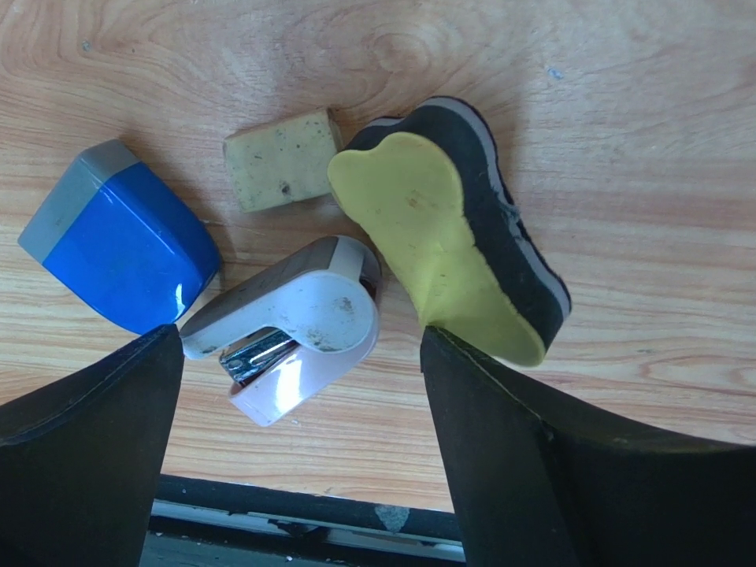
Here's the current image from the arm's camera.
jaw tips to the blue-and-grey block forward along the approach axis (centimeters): 2
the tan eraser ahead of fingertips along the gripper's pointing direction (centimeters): 3
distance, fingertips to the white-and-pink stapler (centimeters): 1
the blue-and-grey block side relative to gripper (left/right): left
